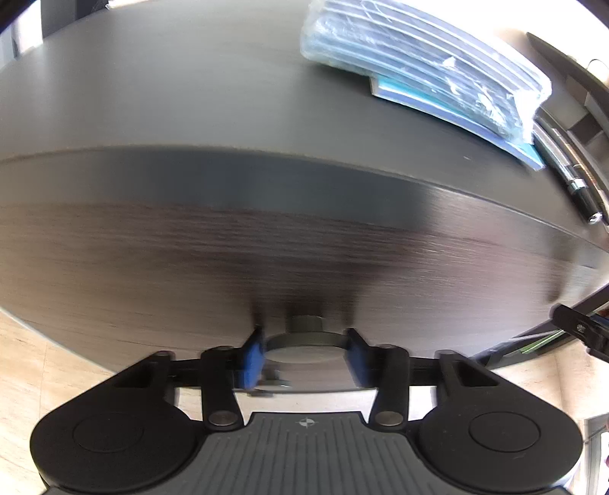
[request] How far from the camera would you say the surface at (331, 352) is?
[reply] 13.3 centimetres
[request] What is the depth value of the surface at (412, 174)?
[reply] 7.3 centimetres
[request] For this image, determine the depth of the round grey drawer knob seen at (305, 348).
[reply] 12.9 centimetres
[request] What's the length of the vector from the surface at (239, 218) to the round grey drawer knob seen at (305, 348)?
[reply] 7.2 centimetres
[request] Depth reading at the blue plastic packet seen at (426, 65)?
[reply] 7.4 centimetres
[request] How distant is the surface at (534, 228) from the blue plastic packet seen at (426, 65)?
[reply] 7.7 centimetres
